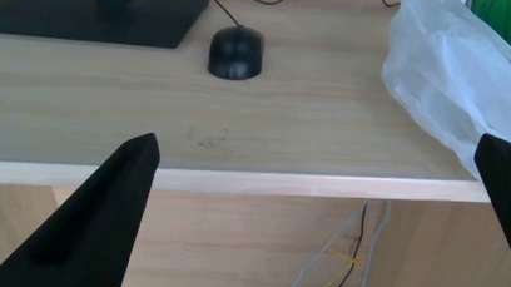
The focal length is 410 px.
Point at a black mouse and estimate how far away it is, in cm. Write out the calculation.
Pixel: (236, 46)
Edges: (209, 51), (262, 55)
Span in the image = sqrt((262 - 209)^2 + (55 - 51)^2) = 53 px
Real span ≈ 5.1 cm
Depth = focal length * real span / span in the image = 410 * 5.1 / 53 = 39.5 cm
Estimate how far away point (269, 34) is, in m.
0.473
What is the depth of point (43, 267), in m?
0.078
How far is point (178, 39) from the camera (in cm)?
42.6
